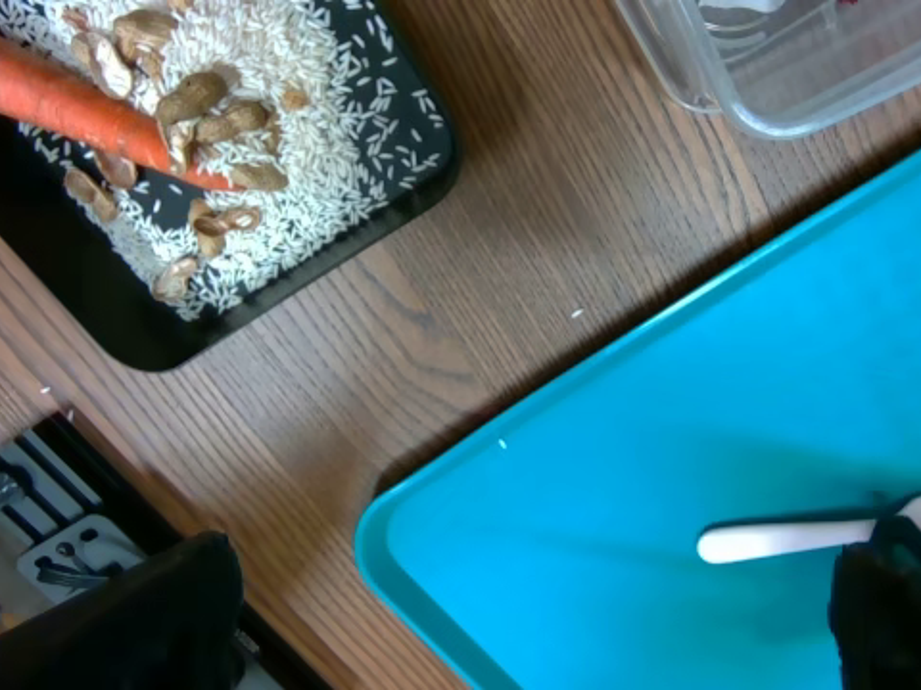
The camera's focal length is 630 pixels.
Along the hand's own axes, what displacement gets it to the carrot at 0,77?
left 21.5 cm; up 6.1 cm; forward 19.8 cm

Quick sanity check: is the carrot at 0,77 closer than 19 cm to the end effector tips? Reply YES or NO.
NO

